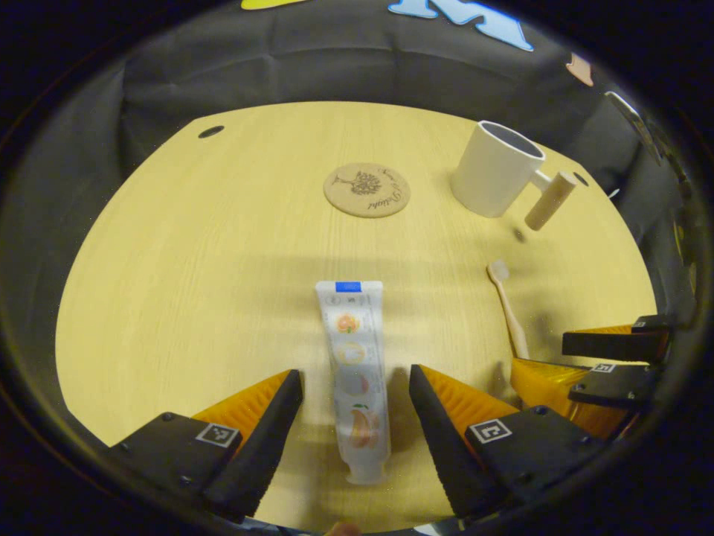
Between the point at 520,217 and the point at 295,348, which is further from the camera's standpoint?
the point at 520,217

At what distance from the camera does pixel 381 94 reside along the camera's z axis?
54.8cm

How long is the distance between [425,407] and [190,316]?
0.225 meters

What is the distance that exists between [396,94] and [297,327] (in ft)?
2.550

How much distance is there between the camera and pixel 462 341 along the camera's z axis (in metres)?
0.199

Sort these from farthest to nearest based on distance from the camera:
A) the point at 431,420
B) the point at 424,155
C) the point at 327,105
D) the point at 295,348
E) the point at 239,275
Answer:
the point at 327,105, the point at 424,155, the point at 239,275, the point at 295,348, the point at 431,420

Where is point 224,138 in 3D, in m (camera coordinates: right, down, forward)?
(-0.283, -0.326, 0.388)

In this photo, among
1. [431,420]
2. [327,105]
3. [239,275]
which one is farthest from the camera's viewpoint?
[327,105]

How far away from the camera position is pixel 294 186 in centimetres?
29.7

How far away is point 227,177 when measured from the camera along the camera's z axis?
0.309m

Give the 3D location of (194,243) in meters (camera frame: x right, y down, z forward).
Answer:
(-0.195, -0.034, 0.238)

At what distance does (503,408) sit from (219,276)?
0.264m

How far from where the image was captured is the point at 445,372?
0.599 feet

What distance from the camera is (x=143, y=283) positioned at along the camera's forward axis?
0.204m

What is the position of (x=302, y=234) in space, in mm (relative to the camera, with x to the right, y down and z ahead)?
(-59, -42, 253)

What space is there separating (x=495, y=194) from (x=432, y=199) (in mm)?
87

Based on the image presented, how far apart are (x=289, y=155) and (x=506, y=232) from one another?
355 mm

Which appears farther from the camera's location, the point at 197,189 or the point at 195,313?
the point at 197,189

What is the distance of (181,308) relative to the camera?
0.635ft

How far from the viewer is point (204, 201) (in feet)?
0.916

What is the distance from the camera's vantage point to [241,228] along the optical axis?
0.833 feet

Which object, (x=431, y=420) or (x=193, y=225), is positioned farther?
(x=193, y=225)

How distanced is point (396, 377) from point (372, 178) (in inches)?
11.02
